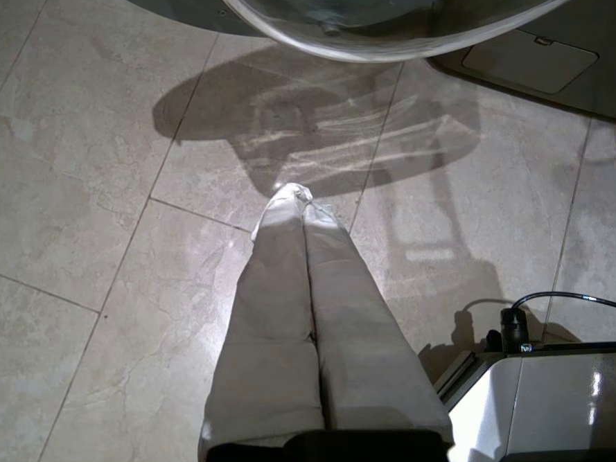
depth reading for the spot at pixel (x=223, y=148) (centimeters):
75
line length the spot at pixel (x=7, y=118) to the spot at pixel (x=408, y=111) (centimeters):
70
measured depth of the spot at pixel (x=69, y=314) (centimeters):
67
estimated 3D distance, the spot at pixel (x=418, y=95) to the spot at pixel (x=69, y=314) (centimeters):
69
est. distance the spot at pixel (x=114, y=73) to the spot at pixel (x=223, y=148) (centimeters):
24
the spot at pixel (x=7, y=118) depth (from camera) (centimeters):
72
range to the spot at pixel (x=581, y=427) (centimeters):
46
viewer distance to the spot at pixel (x=418, y=95) (centimeters):
81
